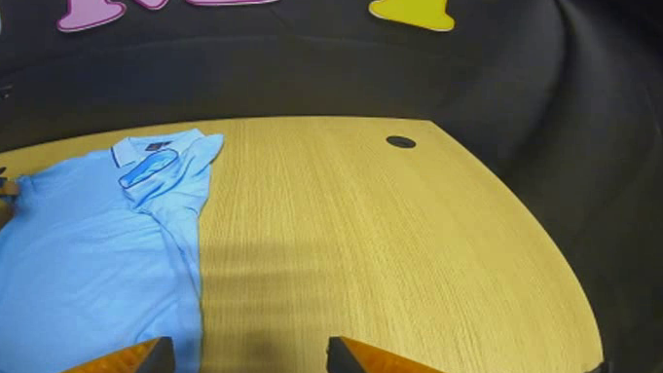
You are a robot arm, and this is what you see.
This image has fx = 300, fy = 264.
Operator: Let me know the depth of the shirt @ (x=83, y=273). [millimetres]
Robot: The depth is 218 millimetres.
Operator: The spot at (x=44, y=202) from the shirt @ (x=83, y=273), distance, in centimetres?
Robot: Close to 23.2 centimetres.
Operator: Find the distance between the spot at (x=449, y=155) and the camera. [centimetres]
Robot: About 53.2 centimetres.
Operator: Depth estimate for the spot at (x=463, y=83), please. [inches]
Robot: Looks like 22.6 inches.
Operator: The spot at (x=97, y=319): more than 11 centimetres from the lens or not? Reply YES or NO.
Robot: YES
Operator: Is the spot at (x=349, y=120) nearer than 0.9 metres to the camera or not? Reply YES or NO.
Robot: YES
